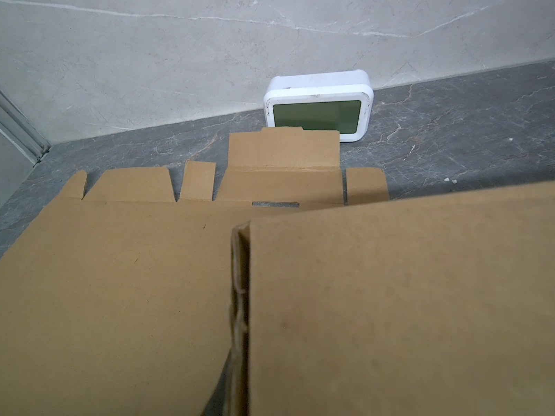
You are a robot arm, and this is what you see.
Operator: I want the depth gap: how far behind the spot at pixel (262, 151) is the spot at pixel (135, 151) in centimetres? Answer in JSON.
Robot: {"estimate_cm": 6}
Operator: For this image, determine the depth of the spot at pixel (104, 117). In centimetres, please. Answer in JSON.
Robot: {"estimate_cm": 44}
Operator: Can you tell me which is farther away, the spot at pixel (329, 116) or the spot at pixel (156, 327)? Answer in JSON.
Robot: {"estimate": "spot at pixel (329, 116)"}
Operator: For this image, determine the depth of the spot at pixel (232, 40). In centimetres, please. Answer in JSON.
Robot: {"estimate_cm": 37}
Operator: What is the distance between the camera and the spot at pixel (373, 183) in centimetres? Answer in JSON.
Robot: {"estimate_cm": 27}
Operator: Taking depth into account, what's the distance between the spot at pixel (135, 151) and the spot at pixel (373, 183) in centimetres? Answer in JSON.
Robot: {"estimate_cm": 38}
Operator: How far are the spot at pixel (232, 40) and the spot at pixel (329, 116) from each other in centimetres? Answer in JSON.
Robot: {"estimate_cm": 21}
